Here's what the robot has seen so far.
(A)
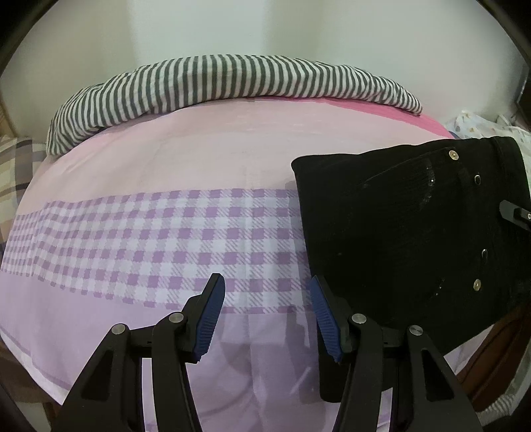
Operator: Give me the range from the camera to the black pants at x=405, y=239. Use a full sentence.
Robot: Measured from the camera, the black pants at x=405, y=239 are 0.128 m away.
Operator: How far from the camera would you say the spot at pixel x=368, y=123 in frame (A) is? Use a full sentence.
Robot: The distance from the camera to the spot at pixel x=368, y=123 in frame (A) comes out to 0.346 m.
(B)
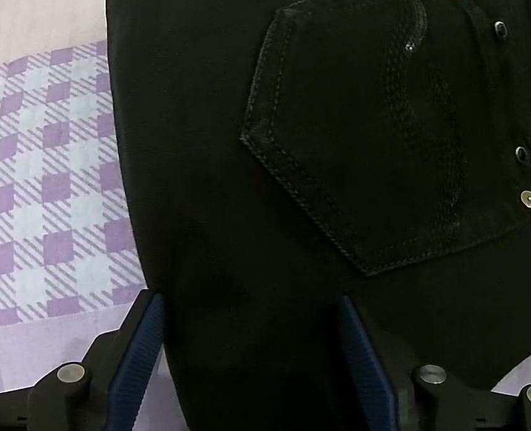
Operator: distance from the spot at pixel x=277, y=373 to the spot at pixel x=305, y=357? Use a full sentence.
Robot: The Euclidean distance from the spot at pixel x=277, y=373 to the spot at pixel x=305, y=357 measures 0.009 m.
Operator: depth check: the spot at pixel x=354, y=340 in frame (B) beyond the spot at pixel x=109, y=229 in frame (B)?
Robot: no
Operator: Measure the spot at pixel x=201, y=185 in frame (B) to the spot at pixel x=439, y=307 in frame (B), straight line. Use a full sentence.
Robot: The distance from the spot at pixel x=201, y=185 in frame (B) to the spot at pixel x=439, y=307 in frame (B) is 0.090 m.
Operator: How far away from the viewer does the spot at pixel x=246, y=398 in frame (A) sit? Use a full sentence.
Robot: The z-distance from the camera to the spot at pixel x=246, y=398 in frame (A) is 0.124 m.
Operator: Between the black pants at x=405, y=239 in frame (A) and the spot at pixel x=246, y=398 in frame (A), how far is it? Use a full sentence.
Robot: The direct distance between the spot at pixel x=246, y=398 in frame (A) and the black pants at x=405, y=239 in frame (A) works out to 0.182 m.
